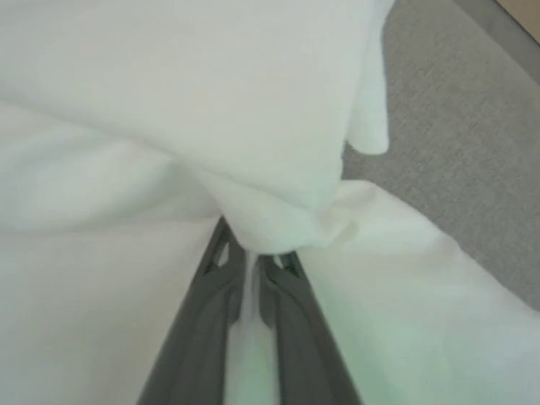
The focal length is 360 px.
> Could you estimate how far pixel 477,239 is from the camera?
5.4 inches
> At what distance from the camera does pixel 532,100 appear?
6.4 inches
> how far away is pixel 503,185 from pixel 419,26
2.9 inches
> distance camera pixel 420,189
5.3 inches
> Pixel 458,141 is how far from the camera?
5.7 inches
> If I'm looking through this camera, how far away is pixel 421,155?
5.4 inches
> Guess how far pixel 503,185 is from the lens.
5.7 inches
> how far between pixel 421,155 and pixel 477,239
1.4 inches
